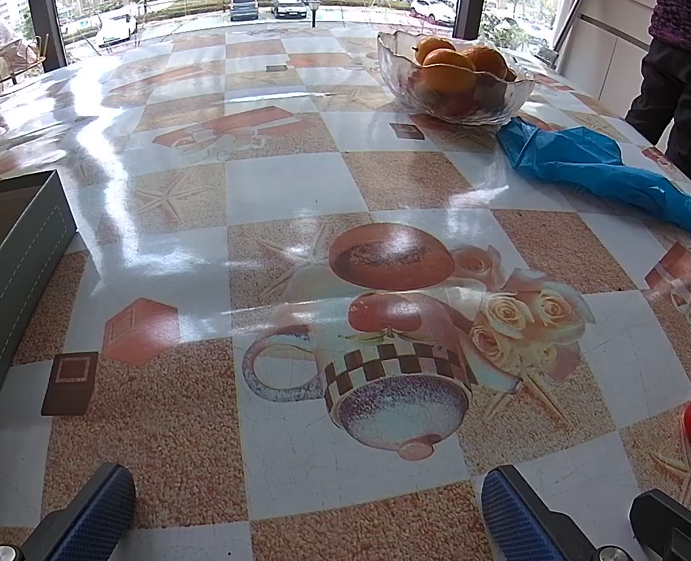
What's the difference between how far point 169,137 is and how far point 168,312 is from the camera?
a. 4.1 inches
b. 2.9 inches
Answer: a
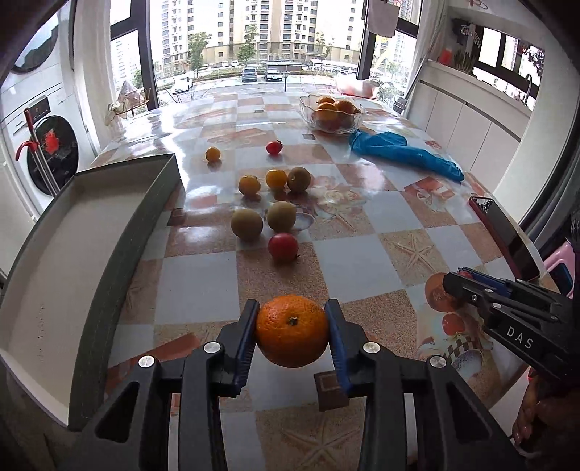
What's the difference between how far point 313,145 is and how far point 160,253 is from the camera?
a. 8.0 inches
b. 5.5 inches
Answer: b
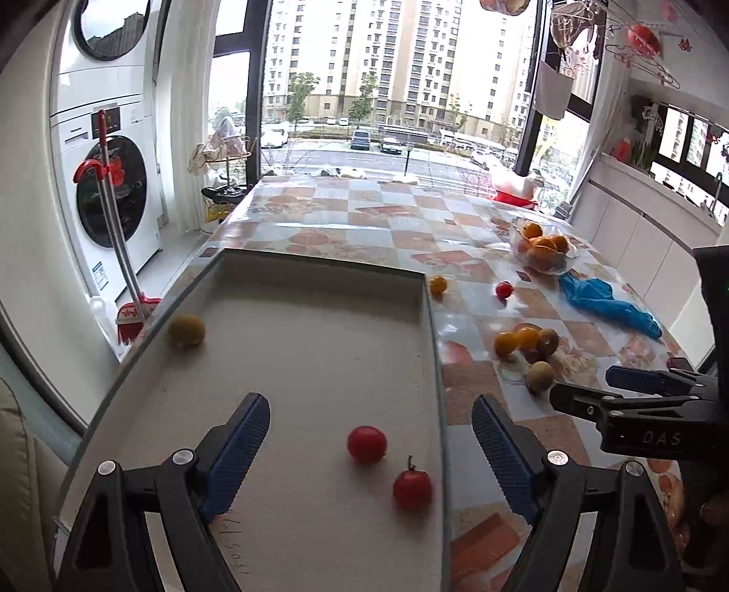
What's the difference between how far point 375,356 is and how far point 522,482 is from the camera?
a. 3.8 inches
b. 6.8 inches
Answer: b
